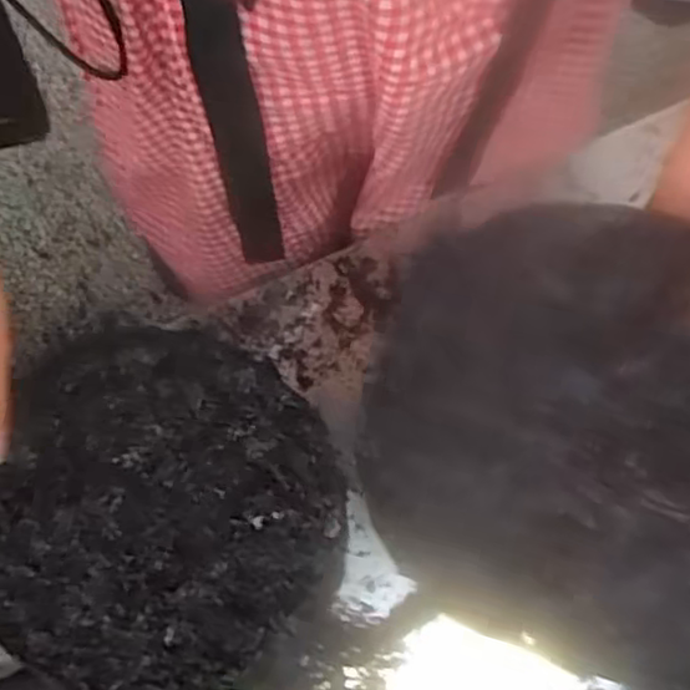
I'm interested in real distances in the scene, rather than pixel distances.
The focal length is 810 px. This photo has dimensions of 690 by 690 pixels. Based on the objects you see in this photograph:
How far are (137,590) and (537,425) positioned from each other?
23.4 centimetres

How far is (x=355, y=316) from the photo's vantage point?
1.920ft

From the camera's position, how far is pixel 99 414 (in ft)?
1.498

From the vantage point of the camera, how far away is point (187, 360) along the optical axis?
46.4 cm

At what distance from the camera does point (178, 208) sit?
613 millimetres

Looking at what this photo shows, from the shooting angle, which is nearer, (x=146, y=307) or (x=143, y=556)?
(x=143, y=556)

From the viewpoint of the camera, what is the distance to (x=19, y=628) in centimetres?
42.9

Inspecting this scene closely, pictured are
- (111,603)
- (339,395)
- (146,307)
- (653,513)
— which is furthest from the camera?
(146,307)

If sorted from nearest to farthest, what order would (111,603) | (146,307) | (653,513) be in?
(653,513)
(111,603)
(146,307)

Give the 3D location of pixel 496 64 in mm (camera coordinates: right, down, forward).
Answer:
(78, -146, 424)

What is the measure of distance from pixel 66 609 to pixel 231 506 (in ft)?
0.340

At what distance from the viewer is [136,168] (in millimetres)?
595

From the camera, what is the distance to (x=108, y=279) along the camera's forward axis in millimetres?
1273

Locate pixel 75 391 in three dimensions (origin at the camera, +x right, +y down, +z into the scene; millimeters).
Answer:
(-156, 27, 461)

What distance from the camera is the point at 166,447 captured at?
45.3cm

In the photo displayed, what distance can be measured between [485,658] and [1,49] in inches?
18.30

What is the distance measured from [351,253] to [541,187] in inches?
5.64

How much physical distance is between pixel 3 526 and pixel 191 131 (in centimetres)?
24.8

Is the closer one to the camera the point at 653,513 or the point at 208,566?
the point at 653,513

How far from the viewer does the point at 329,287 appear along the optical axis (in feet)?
1.936

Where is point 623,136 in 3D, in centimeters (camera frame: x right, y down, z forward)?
(20.6, -15.5, 60.9)

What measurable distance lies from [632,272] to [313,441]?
0.652ft

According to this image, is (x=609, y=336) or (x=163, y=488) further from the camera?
(x=163, y=488)
